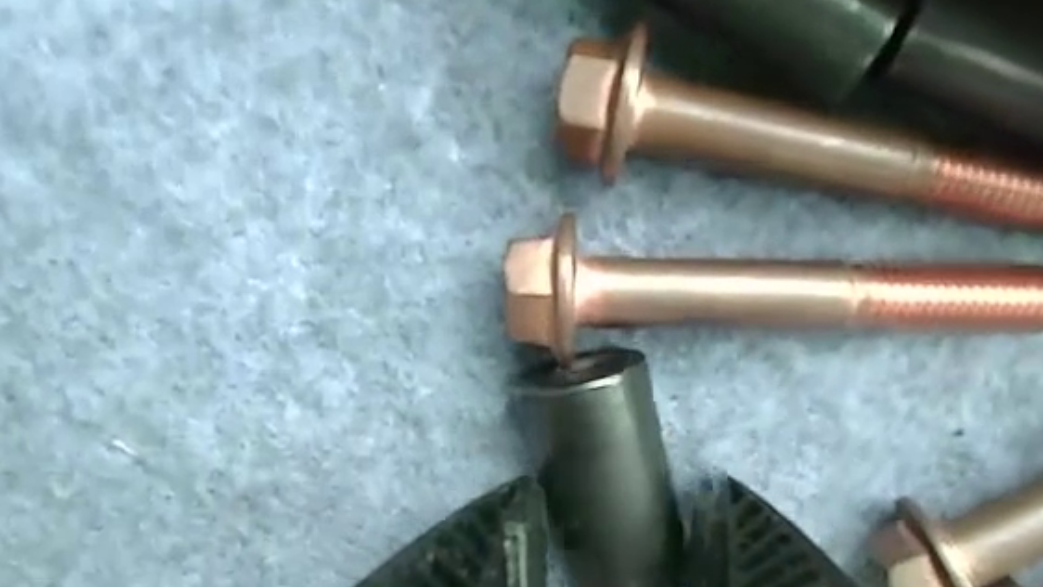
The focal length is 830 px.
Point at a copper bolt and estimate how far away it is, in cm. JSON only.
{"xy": [780, 296], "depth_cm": 10.8}
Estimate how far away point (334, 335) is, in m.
0.12
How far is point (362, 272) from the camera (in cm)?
11.9
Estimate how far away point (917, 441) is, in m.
0.12
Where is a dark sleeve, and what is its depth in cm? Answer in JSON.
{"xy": [598, 452], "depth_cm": 10.5}
